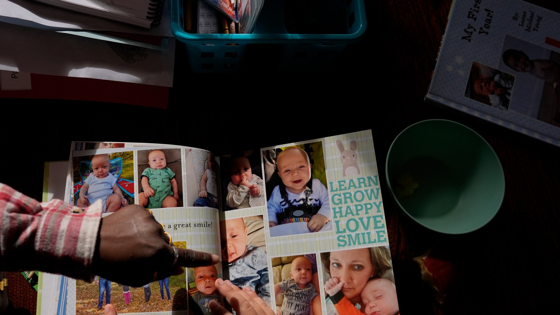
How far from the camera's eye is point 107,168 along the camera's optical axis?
2.14ft

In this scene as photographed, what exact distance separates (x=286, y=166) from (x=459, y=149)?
0.89 ft

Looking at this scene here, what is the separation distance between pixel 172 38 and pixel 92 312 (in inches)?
17.2

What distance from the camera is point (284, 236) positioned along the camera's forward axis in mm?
671

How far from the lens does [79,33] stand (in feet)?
1.99

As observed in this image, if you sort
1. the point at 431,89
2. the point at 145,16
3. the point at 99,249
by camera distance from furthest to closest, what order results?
1. the point at 431,89
2. the point at 145,16
3. the point at 99,249

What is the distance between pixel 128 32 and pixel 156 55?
0.07 meters

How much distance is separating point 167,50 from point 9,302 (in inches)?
17.5

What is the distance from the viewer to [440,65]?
0.76m

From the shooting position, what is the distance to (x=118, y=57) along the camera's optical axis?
663 millimetres

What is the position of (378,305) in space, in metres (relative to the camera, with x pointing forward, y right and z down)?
(0.64, 0.14, 0.21)

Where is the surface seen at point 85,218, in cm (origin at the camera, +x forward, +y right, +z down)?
(41, -19, 6)

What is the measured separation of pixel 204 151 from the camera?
2.20ft

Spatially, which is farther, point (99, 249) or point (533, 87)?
point (533, 87)

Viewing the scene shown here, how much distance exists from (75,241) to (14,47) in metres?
0.41

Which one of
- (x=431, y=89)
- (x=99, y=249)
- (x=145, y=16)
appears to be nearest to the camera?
(x=99, y=249)

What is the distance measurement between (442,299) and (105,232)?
0.50m

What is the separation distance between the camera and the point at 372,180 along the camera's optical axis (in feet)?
2.24

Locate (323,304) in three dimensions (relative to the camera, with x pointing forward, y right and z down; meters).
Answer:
(0.65, 0.06, 0.22)

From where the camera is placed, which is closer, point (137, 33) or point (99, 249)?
point (99, 249)

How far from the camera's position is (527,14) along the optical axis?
800 millimetres

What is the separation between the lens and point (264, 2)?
1.92 ft
